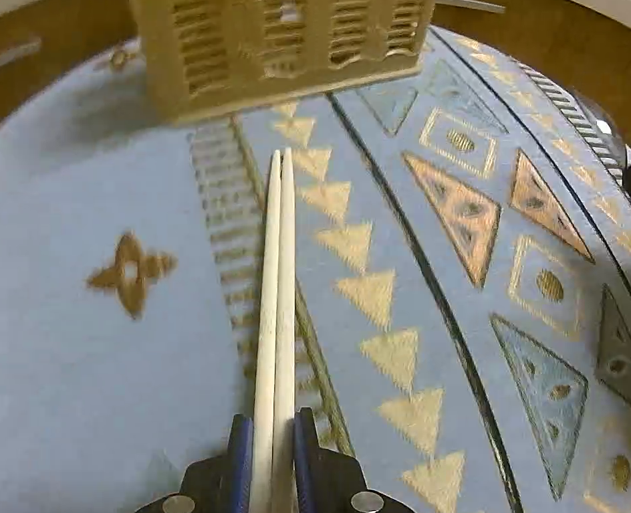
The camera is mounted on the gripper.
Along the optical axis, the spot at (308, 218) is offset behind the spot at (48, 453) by 2.7 inches.
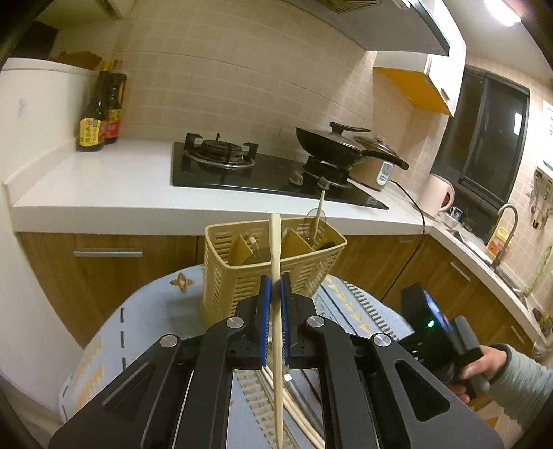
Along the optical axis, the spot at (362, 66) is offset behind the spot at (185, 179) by 17.9 inches.
